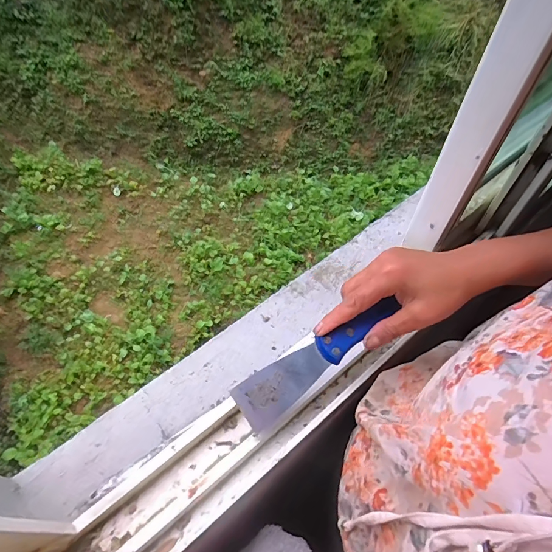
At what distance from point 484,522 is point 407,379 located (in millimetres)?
204

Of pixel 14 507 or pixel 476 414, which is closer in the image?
pixel 476 414

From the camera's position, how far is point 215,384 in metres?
0.44

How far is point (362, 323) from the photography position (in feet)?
1.19

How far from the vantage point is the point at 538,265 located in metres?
0.34

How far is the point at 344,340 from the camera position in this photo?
0.37 metres

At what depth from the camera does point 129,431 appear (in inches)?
16.08

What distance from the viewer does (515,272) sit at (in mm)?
335

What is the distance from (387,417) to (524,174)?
33.3 centimetres

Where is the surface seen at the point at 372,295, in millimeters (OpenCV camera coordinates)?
(87, 18, 339)

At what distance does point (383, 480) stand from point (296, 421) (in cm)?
12.0

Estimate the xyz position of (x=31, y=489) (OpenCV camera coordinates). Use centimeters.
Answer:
(-24.4, 21.3, 37.5)

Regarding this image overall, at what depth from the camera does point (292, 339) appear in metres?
0.47

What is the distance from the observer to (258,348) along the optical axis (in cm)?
46.9

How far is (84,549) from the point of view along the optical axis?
0.33 m

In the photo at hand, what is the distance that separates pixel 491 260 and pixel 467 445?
7.58 inches

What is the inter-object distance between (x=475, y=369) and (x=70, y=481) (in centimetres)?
39.3

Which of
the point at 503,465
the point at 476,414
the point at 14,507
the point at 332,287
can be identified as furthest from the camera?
the point at 332,287

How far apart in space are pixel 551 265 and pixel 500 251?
4.3cm

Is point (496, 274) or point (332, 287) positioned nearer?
point (496, 274)

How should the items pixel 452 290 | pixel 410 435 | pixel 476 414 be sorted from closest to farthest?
pixel 476 414 < pixel 410 435 < pixel 452 290

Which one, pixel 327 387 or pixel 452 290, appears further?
pixel 327 387

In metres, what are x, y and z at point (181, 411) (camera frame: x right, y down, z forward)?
(-0.106, 0.152, 0.421)
